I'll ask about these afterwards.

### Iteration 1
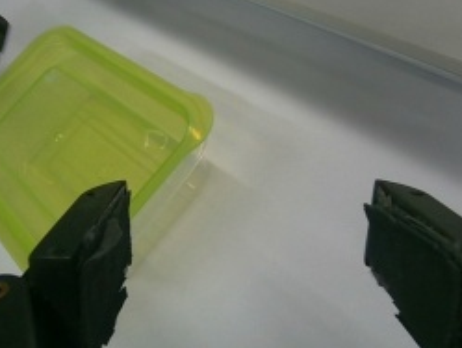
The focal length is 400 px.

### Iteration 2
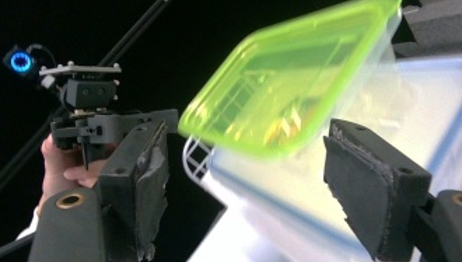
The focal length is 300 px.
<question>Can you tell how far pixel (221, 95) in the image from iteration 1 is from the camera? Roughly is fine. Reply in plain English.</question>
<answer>The z-distance from the camera to pixel (221, 95) in the image from iteration 1 is 251 millimeters.</answer>
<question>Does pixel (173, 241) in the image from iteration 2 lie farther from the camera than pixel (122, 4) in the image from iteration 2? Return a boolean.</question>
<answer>true</answer>
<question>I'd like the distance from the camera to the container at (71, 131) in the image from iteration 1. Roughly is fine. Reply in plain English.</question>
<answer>From where the picture was taken, the container at (71, 131) in the image from iteration 1 is about 269 millimeters away.</answer>
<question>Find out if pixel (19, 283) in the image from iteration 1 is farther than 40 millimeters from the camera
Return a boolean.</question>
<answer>true</answer>
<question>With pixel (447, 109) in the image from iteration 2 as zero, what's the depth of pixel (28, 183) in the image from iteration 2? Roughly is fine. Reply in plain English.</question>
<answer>Pixel (28, 183) in the image from iteration 2 is farther from the camera than pixel (447, 109) in the image from iteration 2 by 879 millimeters.</answer>
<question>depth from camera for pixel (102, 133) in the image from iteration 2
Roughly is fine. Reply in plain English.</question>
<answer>From the lens, pixel (102, 133) in the image from iteration 2 is about 256 millimeters away.</answer>
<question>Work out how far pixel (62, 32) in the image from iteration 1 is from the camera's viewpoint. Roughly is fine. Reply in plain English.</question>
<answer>The z-distance from the camera to pixel (62, 32) in the image from iteration 1 is 246 millimeters.</answer>
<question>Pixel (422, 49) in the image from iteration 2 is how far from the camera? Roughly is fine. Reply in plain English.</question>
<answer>The distance between the lens and pixel (422, 49) in the image from iteration 2 is 1414 millimeters.</answer>
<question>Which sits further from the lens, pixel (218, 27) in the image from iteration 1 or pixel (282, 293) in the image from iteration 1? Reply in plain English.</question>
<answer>Comparing how far pixel (282, 293) in the image from iteration 1 and pixel (218, 27) in the image from iteration 1 are from the camera, the farther is pixel (218, 27) in the image from iteration 1.</answer>
